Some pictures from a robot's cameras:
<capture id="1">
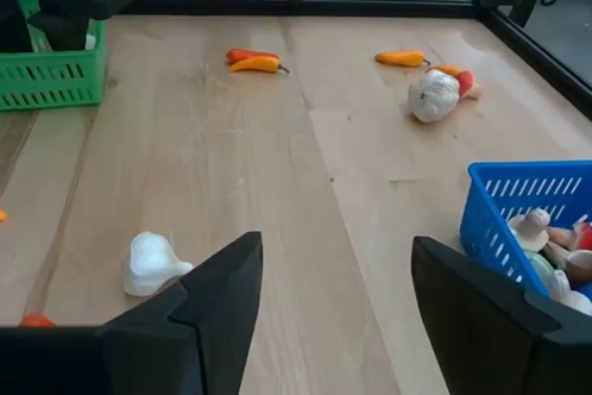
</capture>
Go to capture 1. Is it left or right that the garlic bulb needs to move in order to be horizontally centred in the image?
Left

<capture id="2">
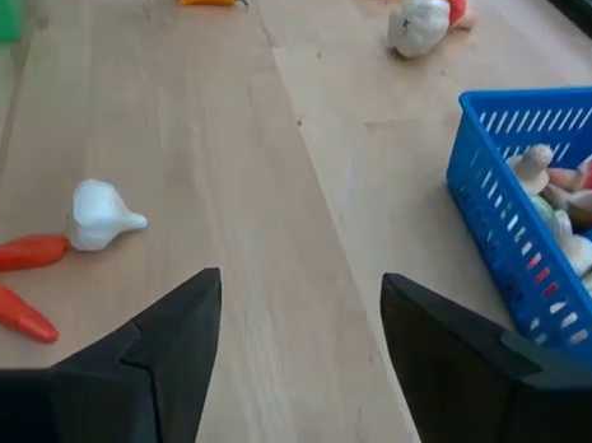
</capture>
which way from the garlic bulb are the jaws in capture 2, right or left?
Right

